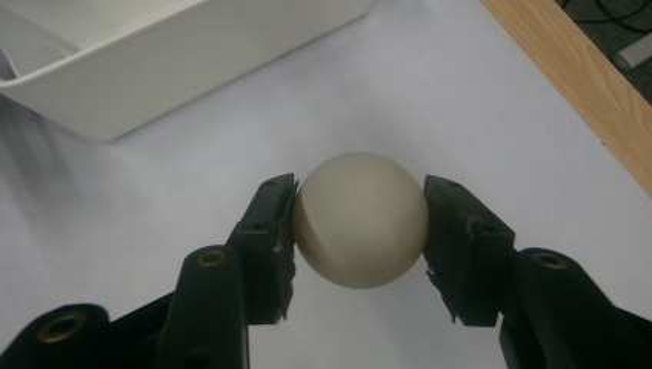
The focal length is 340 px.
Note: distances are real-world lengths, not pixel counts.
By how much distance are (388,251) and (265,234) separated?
0.107 ft

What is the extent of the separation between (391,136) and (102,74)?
205mm

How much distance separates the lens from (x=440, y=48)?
308 mm

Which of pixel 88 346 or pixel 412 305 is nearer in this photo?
pixel 88 346

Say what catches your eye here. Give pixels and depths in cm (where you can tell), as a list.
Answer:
- long white plastic bin [154,69]: 20.9 cm
- smooth cream-coloured ball [359,220]

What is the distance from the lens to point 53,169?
0.807 feet

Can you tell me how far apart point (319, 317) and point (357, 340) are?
1.25 inches

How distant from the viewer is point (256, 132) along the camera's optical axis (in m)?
0.269

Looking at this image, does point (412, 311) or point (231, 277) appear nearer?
point (231, 277)

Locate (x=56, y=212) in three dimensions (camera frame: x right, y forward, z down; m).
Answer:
(-0.194, 0.239, 0.021)

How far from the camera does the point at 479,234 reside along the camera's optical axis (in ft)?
0.240

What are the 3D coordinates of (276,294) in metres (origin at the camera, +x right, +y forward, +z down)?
(-0.012, 0.079, 0.026)

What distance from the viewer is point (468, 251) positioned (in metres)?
0.075

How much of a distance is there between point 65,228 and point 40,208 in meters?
0.024

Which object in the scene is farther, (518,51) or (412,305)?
(518,51)

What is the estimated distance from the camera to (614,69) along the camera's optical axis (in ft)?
1.138

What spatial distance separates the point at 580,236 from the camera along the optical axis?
276 millimetres

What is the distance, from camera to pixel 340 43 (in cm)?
29.8
